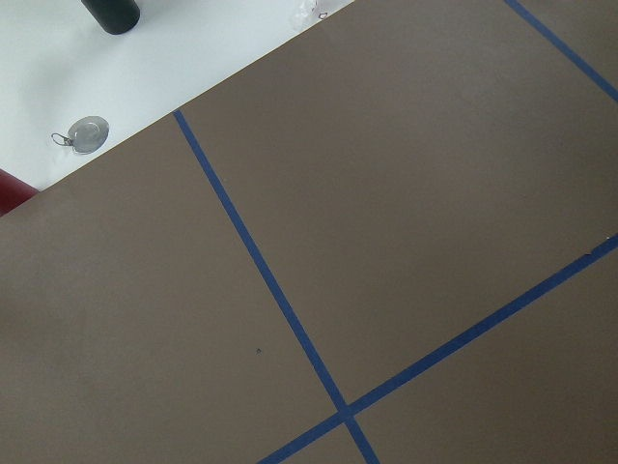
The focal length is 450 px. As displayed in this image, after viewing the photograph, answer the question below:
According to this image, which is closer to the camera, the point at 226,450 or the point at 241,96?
the point at 226,450

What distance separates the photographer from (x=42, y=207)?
0.54 meters

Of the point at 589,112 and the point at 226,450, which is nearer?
the point at 226,450

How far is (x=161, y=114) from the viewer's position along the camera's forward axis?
670 millimetres

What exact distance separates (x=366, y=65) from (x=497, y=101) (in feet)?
0.50

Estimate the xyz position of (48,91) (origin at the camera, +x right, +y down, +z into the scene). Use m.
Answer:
(-0.424, -0.232, 0.727)

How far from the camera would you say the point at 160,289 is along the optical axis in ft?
1.56

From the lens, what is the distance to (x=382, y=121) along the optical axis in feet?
1.62

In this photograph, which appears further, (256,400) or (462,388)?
(256,400)

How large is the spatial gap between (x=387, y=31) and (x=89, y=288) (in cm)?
45.1

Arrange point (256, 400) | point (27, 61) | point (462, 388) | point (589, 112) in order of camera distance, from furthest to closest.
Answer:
1. point (27, 61)
2. point (589, 112)
3. point (256, 400)
4. point (462, 388)

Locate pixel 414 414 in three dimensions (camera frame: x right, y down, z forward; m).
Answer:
(0.093, 0.159, 0.395)

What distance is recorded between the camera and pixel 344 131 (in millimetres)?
499

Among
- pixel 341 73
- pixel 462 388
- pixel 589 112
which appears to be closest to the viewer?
pixel 462 388

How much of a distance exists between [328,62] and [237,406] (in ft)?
1.29

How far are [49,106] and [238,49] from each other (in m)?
0.32

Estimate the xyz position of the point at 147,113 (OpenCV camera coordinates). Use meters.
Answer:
(-0.244, -0.181, 0.675)

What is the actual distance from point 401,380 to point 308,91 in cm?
33.2

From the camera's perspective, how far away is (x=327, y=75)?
527mm

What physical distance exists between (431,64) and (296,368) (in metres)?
0.36

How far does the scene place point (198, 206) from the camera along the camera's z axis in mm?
501

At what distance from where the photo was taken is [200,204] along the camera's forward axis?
1.644 ft

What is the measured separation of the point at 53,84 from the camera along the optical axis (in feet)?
2.40
